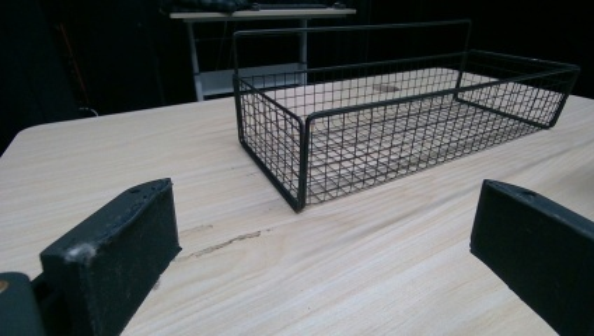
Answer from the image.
Kindly provide the distance between the surface at <51, 111> and the surface at <210, 231>.
[A] 2.288 m [B] 1.510 m
[B] 1.510 m
How much farther from the viewer is the surface at <140, 32> than the surface at <409, 143>?
[A] 1.240 m [B] 0.874 m
[A] 1.240 m
Any idea how far the surface at <140, 32> is from the surface at <422, 240>?
[A] 1.782 m [B] 0.944 m
[A] 1.782 m
